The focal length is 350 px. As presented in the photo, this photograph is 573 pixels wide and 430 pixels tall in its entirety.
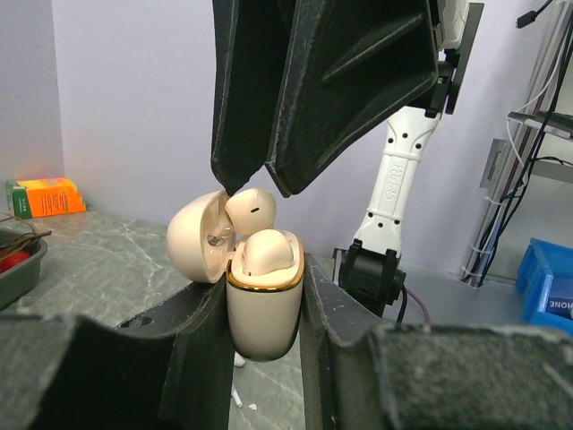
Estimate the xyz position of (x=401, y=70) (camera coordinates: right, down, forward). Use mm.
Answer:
(44, -55, 132)

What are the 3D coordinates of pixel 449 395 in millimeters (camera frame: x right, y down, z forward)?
(14, 16, 31)

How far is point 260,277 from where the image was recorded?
95 millimetres

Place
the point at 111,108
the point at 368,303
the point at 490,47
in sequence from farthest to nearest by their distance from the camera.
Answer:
the point at 111,108, the point at 490,47, the point at 368,303

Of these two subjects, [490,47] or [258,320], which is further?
[490,47]

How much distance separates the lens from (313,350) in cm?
8.0

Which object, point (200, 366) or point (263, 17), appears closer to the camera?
point (200, 366)

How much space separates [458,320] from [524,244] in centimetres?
27.6

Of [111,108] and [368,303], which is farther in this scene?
[111,108]

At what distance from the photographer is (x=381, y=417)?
38mm

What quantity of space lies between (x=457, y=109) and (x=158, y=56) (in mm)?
635

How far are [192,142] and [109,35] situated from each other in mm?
290

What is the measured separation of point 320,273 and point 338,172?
66.5 cm

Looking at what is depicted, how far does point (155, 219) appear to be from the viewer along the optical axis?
2.882 ft

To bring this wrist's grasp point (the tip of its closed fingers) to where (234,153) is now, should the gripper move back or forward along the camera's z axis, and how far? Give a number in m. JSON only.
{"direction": "back", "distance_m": 0.022}

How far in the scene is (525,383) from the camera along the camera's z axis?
31mm

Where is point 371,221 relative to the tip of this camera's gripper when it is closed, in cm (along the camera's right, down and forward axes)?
(12.1, -1.2, 32.0)

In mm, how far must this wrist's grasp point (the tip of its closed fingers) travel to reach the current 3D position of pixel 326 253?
691

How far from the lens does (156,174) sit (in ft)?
2.758

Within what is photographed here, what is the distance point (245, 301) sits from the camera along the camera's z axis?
0.312 ft

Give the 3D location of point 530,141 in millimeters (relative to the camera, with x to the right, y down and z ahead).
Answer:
(454, -141, 642)

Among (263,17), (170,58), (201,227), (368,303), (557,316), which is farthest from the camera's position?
(170,58)

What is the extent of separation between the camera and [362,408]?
4.6cm

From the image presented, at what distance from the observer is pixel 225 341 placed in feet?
0.342

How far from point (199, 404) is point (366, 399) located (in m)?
0.046

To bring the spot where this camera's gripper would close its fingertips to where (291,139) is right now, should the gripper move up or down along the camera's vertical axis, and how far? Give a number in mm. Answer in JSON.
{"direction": "up", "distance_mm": 40}

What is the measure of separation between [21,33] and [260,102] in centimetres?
85.7
